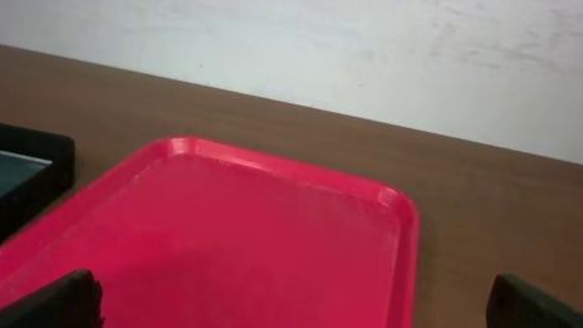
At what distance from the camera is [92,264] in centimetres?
32.2

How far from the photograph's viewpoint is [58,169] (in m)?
0.383

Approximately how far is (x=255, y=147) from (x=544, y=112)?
39.8 cm

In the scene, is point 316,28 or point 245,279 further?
point 316,28

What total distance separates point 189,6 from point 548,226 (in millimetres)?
570

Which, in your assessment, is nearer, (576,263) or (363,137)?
(576,263)

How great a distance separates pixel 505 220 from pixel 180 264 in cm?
33.5

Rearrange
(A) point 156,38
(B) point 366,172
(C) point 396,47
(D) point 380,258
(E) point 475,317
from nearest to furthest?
(E) point 475,317
(D) point 380,258
(B) point 366,172
(C) point 396,47
(A) point 156,38

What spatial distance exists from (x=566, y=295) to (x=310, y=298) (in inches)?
8.76

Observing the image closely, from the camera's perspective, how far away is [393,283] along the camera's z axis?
0.336 meters

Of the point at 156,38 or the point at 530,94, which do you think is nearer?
the point at 530,94

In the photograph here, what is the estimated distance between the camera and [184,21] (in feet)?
2.104

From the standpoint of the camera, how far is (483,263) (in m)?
0.375

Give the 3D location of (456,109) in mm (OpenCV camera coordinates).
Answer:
(240, -79, 586)

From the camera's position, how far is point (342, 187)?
0.444 metres

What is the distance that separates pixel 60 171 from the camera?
0.386 meters

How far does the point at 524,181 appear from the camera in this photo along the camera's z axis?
513 mm

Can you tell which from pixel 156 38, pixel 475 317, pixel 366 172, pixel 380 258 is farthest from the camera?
pixel 156 38

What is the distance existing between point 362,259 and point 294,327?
0.312ft

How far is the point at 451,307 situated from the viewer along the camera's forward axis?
32.5 cm

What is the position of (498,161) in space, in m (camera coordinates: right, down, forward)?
(0.282, -0.004, 0.553)

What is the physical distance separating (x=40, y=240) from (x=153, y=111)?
0.282m

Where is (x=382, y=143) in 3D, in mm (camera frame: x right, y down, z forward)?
(126, -28, 563)
